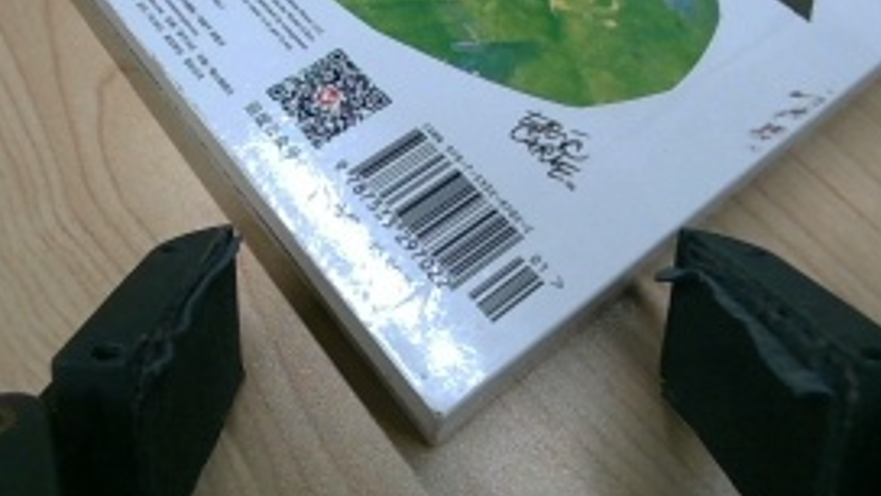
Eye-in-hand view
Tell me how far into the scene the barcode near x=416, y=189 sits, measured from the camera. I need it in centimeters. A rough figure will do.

9

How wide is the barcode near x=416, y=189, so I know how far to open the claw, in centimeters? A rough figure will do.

1

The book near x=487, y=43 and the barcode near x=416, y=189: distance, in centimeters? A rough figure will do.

3

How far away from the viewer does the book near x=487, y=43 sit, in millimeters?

103

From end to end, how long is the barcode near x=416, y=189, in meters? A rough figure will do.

0.02

